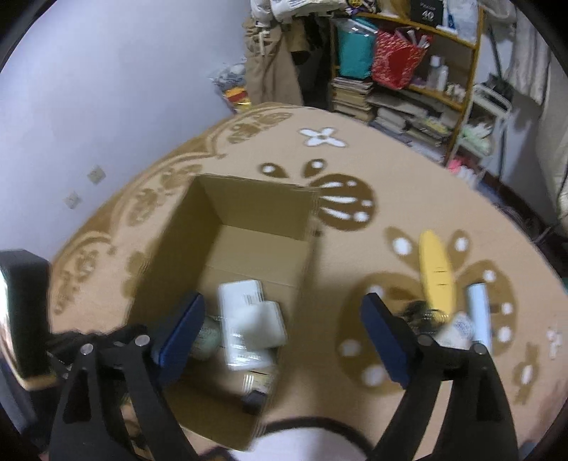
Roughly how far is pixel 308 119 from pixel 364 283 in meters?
0.424

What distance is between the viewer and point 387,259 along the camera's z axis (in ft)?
0.904

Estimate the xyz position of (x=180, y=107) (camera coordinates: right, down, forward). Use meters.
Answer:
(-0.578, -0.725, 0.986)

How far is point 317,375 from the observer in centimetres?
21.4

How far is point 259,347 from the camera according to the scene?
0.201 metres

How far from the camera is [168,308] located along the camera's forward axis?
0.218 m

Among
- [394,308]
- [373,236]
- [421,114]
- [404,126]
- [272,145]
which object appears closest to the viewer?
[394,308]

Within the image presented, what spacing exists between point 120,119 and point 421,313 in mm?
1349

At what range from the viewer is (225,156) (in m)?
0.428

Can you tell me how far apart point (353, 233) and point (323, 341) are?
153 mm

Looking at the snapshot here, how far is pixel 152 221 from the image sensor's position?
35.4 centimetres

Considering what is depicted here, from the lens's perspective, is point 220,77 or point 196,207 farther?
point 220,77

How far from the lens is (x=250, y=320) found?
0.218 meters

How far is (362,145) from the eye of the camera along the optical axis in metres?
0.411

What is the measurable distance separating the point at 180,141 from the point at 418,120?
4.271 feet

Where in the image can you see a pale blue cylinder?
(478, 312)

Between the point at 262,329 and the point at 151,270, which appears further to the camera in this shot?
the point at 262,329

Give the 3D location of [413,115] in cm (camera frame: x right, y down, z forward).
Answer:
(63.5, -58.6, 80.8)
